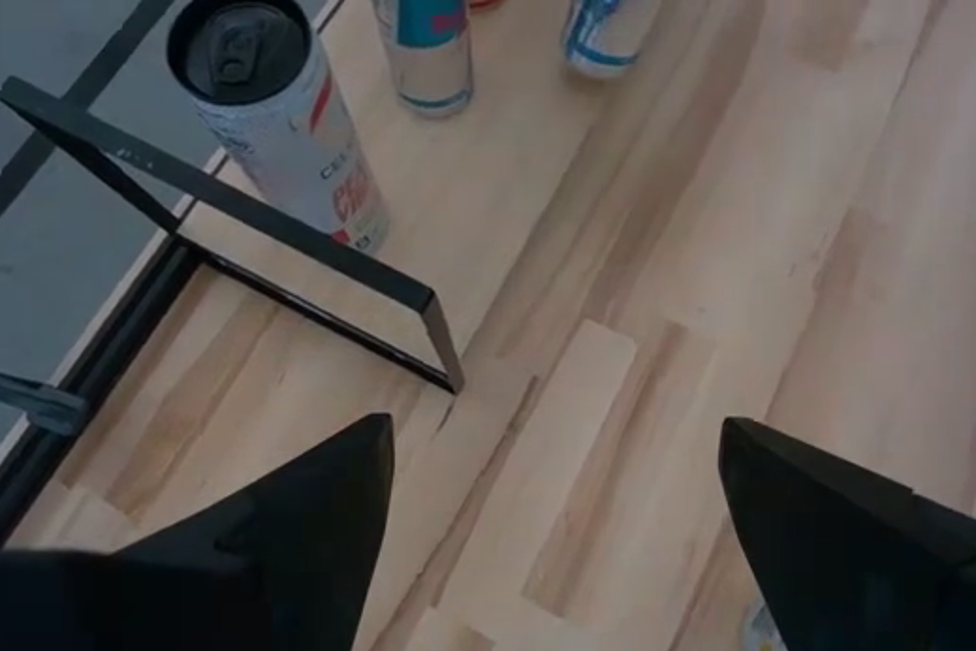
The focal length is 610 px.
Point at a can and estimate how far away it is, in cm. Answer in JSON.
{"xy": [247, 59], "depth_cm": 22.7}
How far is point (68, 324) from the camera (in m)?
1.286
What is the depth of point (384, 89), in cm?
40.5
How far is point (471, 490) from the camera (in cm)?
38.2
